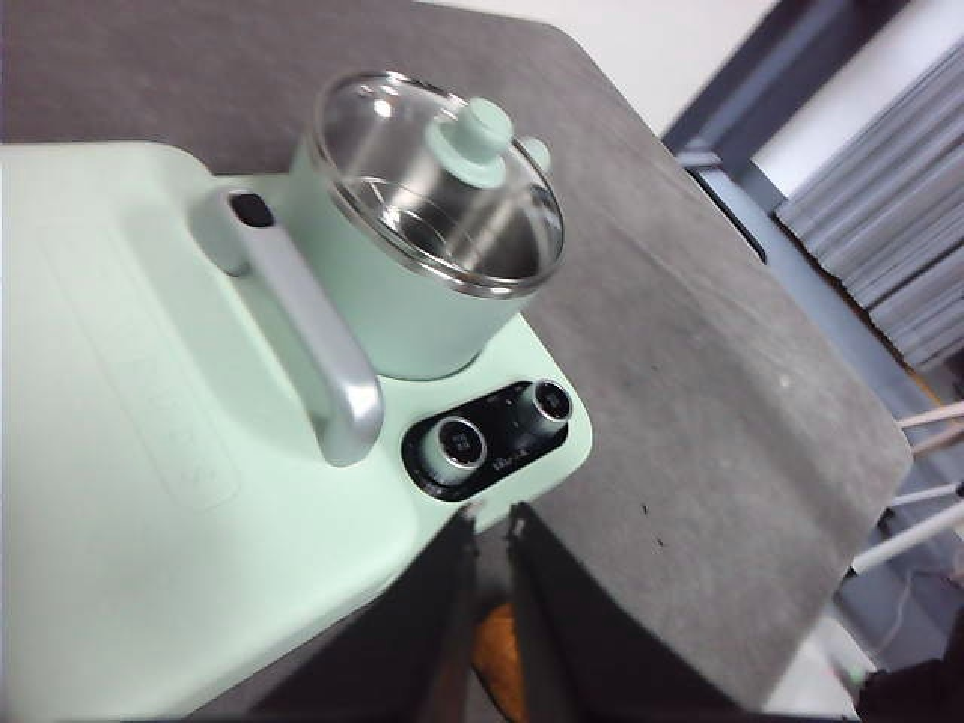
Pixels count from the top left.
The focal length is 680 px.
Q: Estimate the gripper-frame move that brings the fingertips to the lid.
A: left 1.5in / up 1.6in / forward 11.6in
Q: I need to know whether the knob @ (454, 445) is less than 4in from the hand's fingertips. Yes or no?
A: no
